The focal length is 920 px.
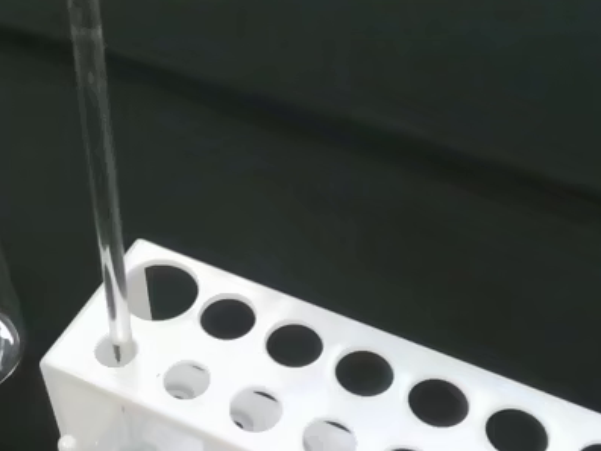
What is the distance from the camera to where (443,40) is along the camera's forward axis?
642 millimetres

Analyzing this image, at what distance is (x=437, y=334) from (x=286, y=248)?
0.10 m

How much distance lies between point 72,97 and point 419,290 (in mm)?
258

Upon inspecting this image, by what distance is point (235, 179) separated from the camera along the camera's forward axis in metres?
0.54

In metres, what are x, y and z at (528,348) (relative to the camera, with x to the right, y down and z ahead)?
(0.113, 0.061, 0.465)

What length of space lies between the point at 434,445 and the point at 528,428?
122 mm

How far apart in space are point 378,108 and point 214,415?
0.31 m

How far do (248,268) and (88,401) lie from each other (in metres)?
0.15

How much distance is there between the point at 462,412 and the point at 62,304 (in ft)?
0.68

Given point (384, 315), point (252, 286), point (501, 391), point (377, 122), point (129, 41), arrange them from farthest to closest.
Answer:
point (129, 41) > point (377, 122) > point (384, 315) > point (252, 286) > point (501, 391)

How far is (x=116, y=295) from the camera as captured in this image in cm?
32.7

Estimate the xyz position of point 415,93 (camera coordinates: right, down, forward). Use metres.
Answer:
(0.073, -0.085, 0.602)

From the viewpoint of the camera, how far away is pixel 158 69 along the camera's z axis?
2.009 ft

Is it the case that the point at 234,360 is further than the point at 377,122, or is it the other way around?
the point at 377,122

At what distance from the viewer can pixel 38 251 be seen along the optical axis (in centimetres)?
49.8

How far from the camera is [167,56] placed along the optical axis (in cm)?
62.2

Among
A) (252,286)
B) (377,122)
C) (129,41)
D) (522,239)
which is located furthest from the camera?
(129,41)

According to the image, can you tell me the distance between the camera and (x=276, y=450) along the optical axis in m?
0.32

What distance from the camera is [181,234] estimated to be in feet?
1.68

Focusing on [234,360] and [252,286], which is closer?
[234,360]

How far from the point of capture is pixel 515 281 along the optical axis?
495 mm

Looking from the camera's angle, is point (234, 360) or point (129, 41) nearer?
point (234, 360)

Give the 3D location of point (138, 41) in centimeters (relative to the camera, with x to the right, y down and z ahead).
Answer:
(-11.0, -12.5, 63.3)
